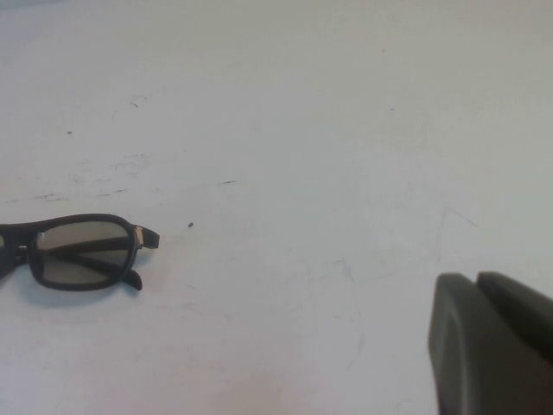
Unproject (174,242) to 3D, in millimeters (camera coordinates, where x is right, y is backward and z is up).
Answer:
(-67, -350, -16)

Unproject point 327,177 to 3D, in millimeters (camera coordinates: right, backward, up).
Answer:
(39, -388, 31)

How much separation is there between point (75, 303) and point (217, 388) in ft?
0.35

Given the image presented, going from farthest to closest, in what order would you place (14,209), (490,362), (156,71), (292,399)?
(156,71) → (14,209) → (292,399) → (490,362)

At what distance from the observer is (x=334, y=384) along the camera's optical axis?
0.901 feet

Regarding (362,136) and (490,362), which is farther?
(362,136)

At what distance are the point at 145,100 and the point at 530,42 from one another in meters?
0.37

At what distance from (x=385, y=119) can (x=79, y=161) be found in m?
0.25

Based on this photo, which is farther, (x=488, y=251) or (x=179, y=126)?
(x=179, y=126)

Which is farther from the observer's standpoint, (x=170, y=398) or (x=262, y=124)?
(x=262, y=124)

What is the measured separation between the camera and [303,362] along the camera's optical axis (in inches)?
11.18

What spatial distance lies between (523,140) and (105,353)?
332 millimetres

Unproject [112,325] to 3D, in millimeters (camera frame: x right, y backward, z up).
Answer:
(-94, -307, -62)

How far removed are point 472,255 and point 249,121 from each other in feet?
0.71

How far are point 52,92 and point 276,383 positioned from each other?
39.0 cm

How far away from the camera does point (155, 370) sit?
28.4 centimetres

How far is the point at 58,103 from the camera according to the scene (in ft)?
1.65

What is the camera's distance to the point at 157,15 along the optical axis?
2.095ft

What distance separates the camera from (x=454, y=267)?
32.1cm

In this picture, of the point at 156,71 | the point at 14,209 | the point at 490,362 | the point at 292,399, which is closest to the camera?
the point at 490,362

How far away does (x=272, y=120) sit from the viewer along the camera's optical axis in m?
0.45

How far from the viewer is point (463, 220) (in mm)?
348

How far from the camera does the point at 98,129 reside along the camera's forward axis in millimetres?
460
